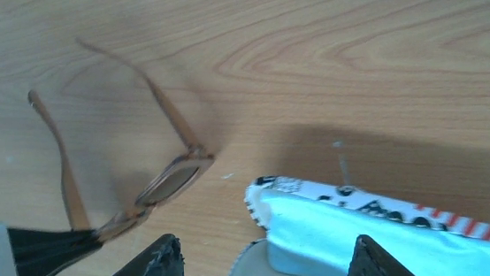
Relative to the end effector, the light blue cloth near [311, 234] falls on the right.
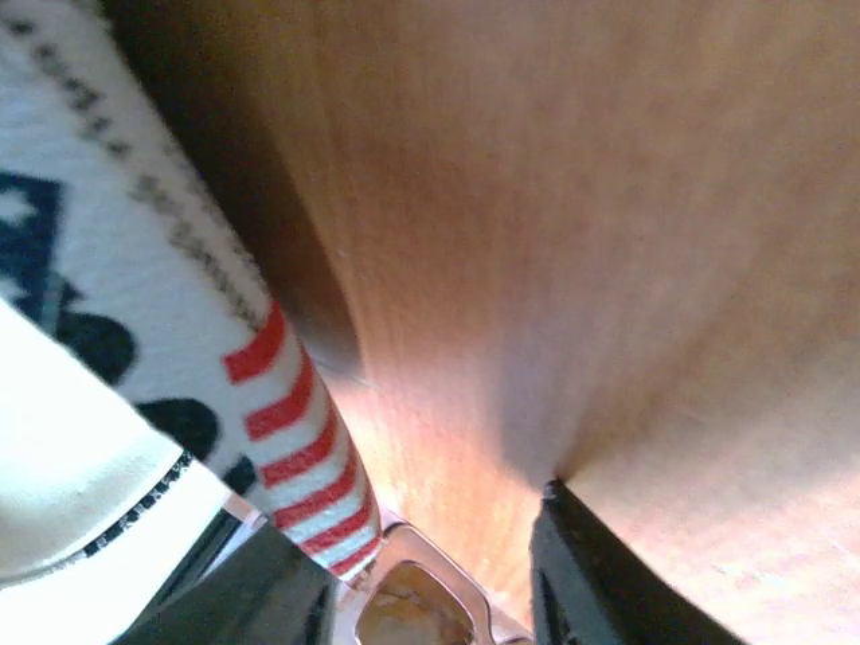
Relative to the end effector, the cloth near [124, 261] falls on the left.
